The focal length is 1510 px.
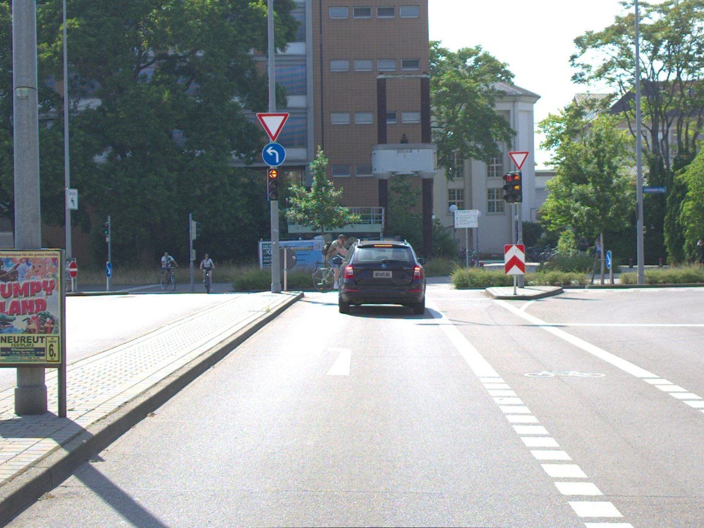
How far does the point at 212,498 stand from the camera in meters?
8.92

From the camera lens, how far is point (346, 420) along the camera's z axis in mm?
12616

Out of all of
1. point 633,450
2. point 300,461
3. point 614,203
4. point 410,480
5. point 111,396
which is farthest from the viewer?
point 614,203

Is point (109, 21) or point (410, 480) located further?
point (109, 21)

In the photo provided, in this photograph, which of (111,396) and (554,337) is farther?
(554,337)

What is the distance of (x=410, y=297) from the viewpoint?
2949cm

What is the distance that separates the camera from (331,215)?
216 ft

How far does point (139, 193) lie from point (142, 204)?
0.76 metres

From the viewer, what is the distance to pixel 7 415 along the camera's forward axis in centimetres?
1162

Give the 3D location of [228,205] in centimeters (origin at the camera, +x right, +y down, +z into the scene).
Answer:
(-637, -299, 7794)

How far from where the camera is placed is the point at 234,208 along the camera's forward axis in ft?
256

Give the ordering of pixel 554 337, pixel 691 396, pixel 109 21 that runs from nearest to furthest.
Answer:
pixel 691 396 < pixel 554 337 < pixel 109 21

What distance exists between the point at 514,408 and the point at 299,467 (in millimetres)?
3884

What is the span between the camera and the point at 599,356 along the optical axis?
64.1 feet

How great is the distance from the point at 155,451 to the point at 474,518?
3.08 meters

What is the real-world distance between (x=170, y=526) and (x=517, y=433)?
4.49 meters

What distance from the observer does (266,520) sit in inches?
324

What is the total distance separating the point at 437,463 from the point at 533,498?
55.9 inches

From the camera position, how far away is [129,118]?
7611cm

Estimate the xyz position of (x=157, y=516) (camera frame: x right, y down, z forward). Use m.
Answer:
(-1.06, 1.37, 8.24)

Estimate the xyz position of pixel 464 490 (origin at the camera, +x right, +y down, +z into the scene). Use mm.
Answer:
(682, 1366, 9133)

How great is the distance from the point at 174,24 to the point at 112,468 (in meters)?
68.2
